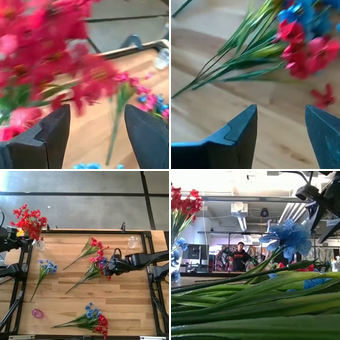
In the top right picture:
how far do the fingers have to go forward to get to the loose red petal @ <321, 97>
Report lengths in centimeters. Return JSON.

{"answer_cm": 8.9}

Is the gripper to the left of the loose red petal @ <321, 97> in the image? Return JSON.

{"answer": true}

